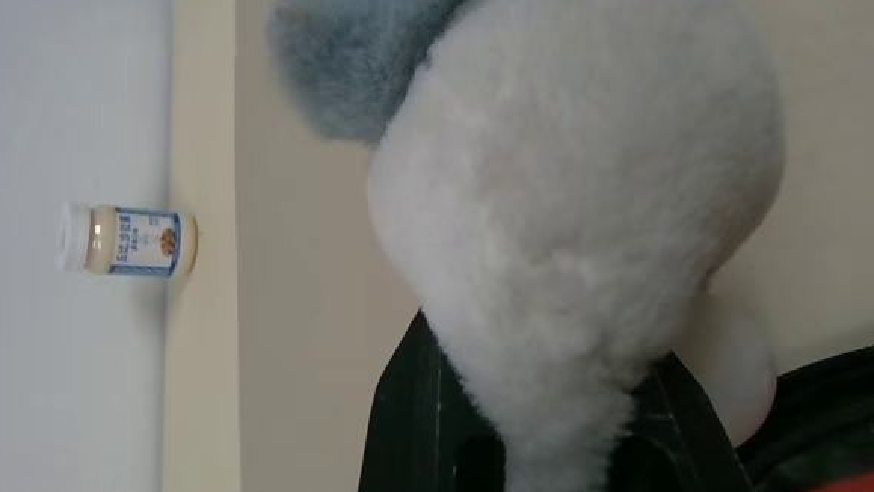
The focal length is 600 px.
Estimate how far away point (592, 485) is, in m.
0.060
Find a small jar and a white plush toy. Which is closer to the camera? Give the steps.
Small jar: at (127, 242), depth ≈ 49.5 cm
White plush toy: at (586, 227), depth ≈ 5.8 cm
Compare the depths: 5.8 < 49.5
Closer to the camera: white plush toy
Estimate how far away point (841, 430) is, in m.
0.120
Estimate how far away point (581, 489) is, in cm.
6.0
